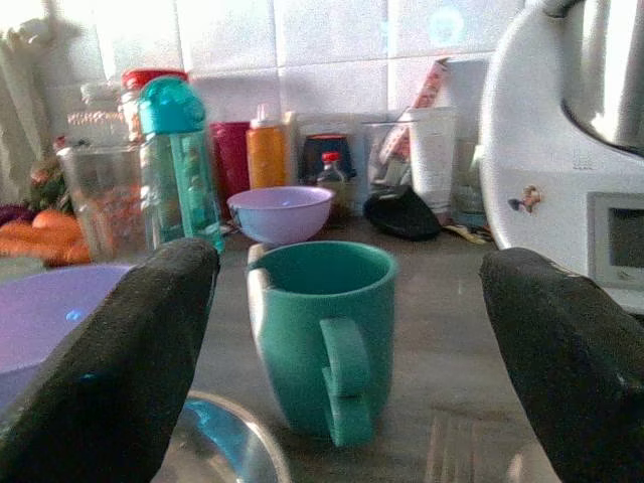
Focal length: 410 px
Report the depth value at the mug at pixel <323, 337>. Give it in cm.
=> 18.7 cm.
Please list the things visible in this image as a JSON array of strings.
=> ["green mug", "small lilac bowl", "large purple bowl-like container", "teal bottle", "orange bottle", "small bottle with a red cap", "clear plastic containers", "maroon cup", "carrots", "fork", "shiny metal-rimmed object", "black cloth-like object", "white appliance with a small display", "white tiled wall", "countertop", "dark gripper fingers"]
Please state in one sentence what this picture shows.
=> The picture shows a green mug standing on a cluttered kitchen counter between two dark gripper fingers, with bowls, bottles and containers behind it.
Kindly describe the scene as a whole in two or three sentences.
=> A green mug stands at the centre of a grey kitchen counter, with its handle facing the camera and a dark gripper finger on either side. Behind it, a lilac bowl, a teal bottle, an orange bottle and several containers are gathered before a white tiled wall, with carrots at the left. A white appliance with a small display and a metal vessel occupies the right side, and a fork lies in the foreground.
